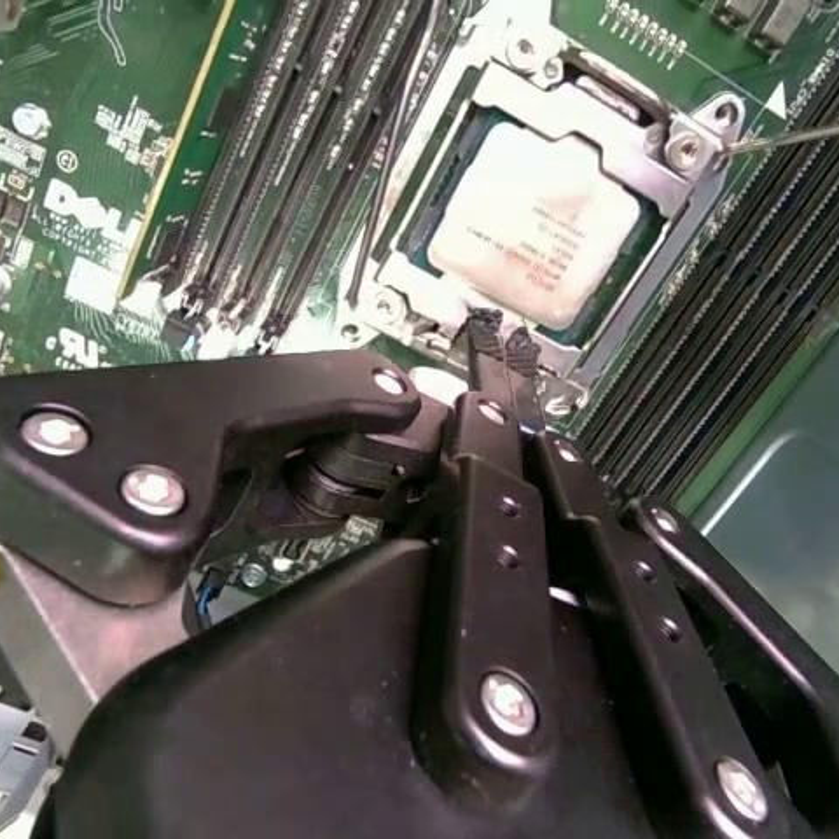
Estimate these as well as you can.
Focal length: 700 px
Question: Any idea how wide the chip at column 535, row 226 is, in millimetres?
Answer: The physical width of the chip at column 535, row 226 comes out to 44 mm.

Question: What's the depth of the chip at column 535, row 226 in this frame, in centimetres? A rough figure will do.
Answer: Relative to the camera, the chip at column 535, row 226 sits at a depth of 17 cm.

